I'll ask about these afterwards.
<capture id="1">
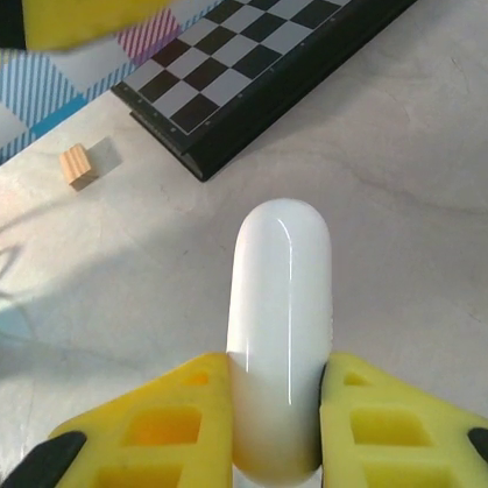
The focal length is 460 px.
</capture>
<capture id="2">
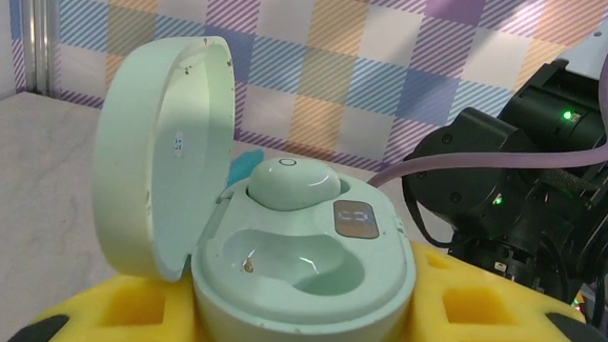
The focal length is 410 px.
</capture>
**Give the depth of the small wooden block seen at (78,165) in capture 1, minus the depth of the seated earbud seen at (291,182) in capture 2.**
413 mm

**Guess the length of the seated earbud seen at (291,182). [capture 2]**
20 mm

